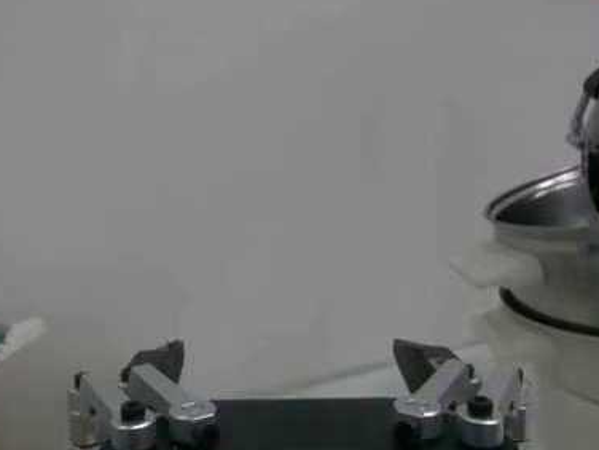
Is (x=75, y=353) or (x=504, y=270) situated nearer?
(x=504, y=270)

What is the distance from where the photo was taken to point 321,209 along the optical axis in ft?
2.359

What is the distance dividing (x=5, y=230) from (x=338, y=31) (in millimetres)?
548

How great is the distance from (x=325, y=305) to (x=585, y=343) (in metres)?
0.413

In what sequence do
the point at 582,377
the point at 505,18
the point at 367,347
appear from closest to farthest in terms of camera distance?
the point at 582,377 < the point at 505,18 < the point at 367,347

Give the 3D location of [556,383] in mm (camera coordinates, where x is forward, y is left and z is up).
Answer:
(398, -188, -116)

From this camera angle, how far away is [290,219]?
72.3 cm

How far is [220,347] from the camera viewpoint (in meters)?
0.756

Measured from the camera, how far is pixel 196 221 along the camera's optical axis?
0.727m

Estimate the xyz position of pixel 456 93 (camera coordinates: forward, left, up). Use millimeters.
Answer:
(689, -199, 167)

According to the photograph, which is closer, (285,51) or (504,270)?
(504,270)

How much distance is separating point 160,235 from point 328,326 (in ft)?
0.888

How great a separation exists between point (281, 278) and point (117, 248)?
239 millimetres

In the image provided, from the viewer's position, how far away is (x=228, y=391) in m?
0.768

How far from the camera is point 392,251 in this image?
72.5 centimetres

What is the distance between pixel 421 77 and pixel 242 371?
0.472m

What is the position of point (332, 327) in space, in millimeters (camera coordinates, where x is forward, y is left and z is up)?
(746, -44, -145)

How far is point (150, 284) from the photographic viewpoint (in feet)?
2.440

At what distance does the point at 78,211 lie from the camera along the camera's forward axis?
0.730 metres

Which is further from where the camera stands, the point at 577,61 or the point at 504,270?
the point at 577,61

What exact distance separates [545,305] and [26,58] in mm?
699

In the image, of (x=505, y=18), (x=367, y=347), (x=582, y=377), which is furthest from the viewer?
(x=367, y=347)

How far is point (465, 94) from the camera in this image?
689mm
